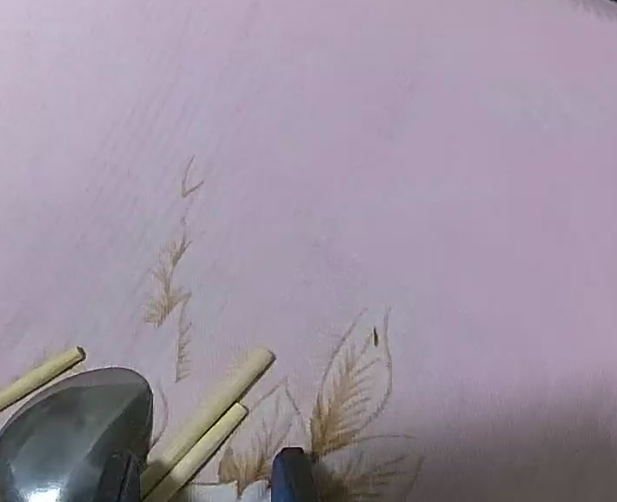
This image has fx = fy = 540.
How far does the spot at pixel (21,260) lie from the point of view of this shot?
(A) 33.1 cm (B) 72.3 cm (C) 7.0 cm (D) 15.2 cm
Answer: (D)
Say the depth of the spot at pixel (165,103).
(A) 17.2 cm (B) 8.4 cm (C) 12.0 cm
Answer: (A)
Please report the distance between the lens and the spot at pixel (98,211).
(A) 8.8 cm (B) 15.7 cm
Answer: (B)
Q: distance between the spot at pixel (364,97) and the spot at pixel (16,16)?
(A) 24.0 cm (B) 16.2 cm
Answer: (B)
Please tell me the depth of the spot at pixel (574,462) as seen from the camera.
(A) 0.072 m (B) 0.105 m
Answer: (B)
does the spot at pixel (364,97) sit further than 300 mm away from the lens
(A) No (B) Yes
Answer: (A)
